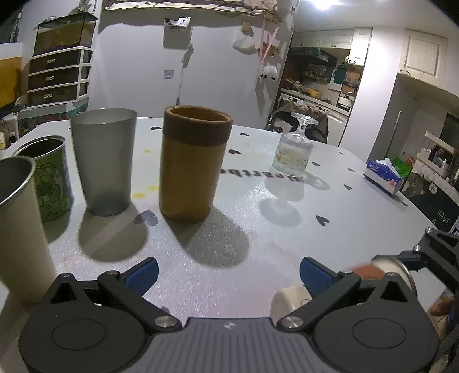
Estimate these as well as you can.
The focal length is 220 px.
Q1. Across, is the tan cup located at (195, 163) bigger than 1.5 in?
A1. Yes

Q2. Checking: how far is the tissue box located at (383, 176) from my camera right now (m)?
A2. 0.513 m from the camera.

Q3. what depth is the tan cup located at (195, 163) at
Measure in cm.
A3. About 20.8 cm.

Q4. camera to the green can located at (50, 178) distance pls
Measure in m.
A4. That's 0.174 m.

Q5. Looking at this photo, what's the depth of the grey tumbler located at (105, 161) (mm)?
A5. I'd say 190 mm.

